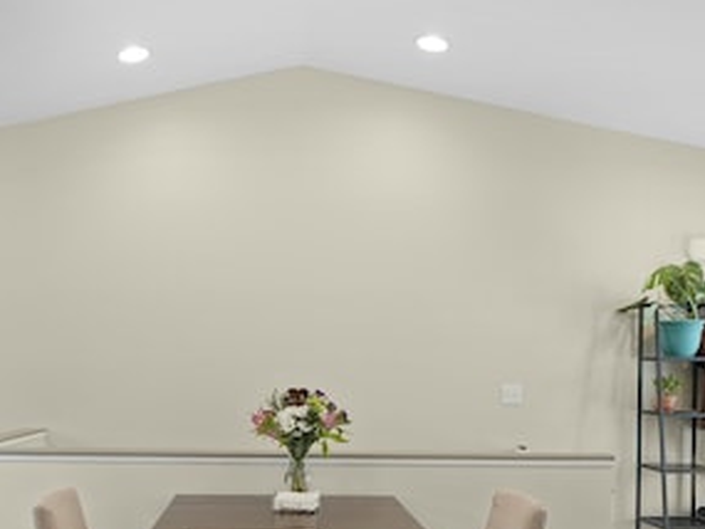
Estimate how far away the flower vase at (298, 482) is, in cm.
339.8
